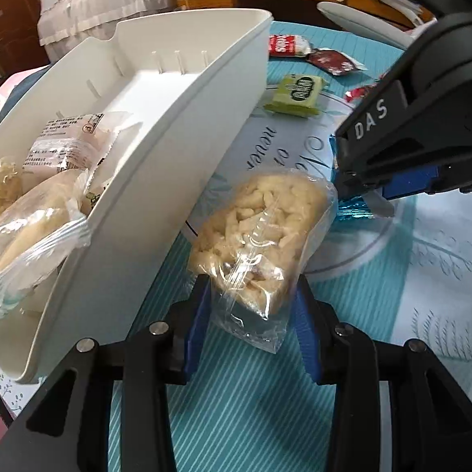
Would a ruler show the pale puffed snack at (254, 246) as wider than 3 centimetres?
yep
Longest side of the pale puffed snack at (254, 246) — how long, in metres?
Estimated 0.096 metres.
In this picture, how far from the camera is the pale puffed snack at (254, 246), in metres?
Close to 0.120 metres.
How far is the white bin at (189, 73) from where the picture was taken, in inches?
The white bin at (189, 73) sits about 10.5 inches away.
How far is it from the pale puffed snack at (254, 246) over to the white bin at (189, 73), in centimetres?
They're about 25.3 centimetres apart.
